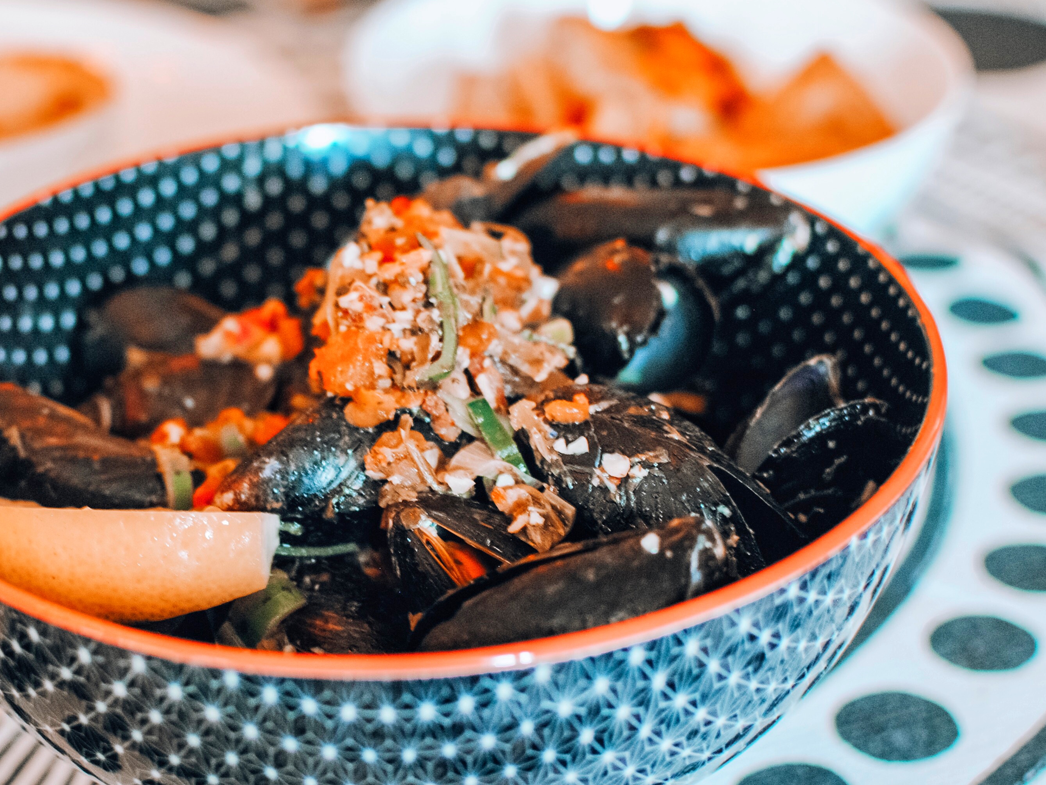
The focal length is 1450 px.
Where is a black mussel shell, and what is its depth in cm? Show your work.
Location: (583, 586)
Edge pixels: (414, 634), (725, 550)
Apparent span = √((725 − 414)² + (634 − 550)²) = 322 px
True span ≈ 5.1 cm
Distance = focal length × true span ÷ apparent span = 1450 × 5.1 ÷ 322 = 23.0 cm
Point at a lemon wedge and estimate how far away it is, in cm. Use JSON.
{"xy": [112, 551], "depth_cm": 25.3}
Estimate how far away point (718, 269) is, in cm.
33.1
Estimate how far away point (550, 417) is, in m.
0.274
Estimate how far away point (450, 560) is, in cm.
26.0
